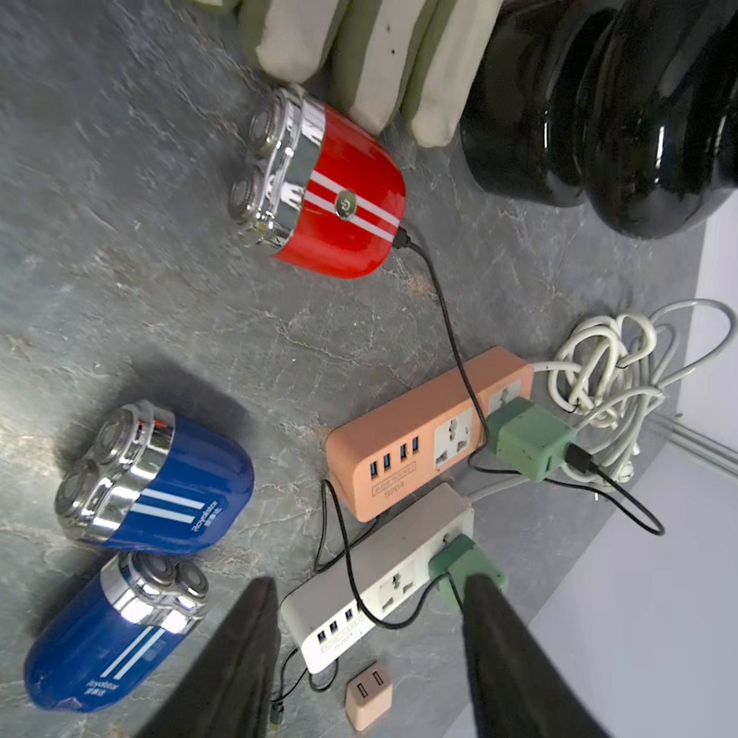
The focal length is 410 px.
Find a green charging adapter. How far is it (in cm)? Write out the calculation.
Location: (462, 559)
Endpoints: (442, 598), (488, 558)
Span in the image = √((488 − 442)² + (598 − 558)²) = 61 px
Actual span ≈ 4.5 cm
Depth = focal length × actual span / span in the image = 410 × 4.5 / 61 = 30.2 cm
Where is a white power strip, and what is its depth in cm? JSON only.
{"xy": [326, 621], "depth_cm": 27.2}
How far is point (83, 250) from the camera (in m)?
0.15
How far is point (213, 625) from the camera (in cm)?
25.6
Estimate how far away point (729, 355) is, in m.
0.61
